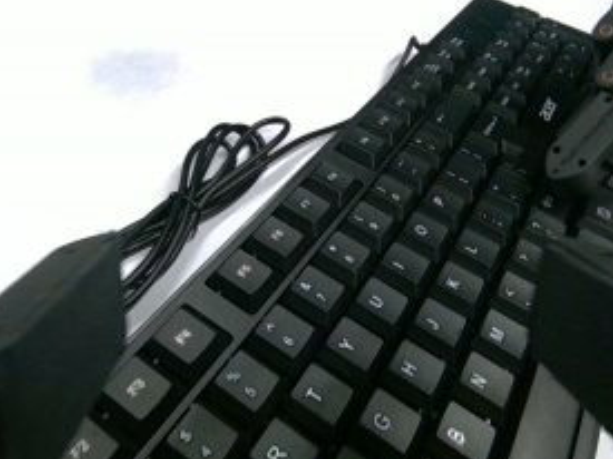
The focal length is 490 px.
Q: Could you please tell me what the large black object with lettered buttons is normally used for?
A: Typing on a computer.
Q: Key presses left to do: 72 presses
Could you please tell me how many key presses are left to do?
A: 72 presses.
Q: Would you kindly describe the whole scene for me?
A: A black keyboard with white lettering lies at an angle on a white surface, with its black cable bundled beside it. Dark gripper fingers show at the left and right edges, and another dark mechanical part is visible at the upper right.
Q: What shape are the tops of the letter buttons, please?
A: Roughly square.
Q: I want to know how far the letter keys at <377, 301> is from the camera. (Unit: millimeters) Roughly is fine. Don't use digits.
A: One hundred fifty-eight millimetres
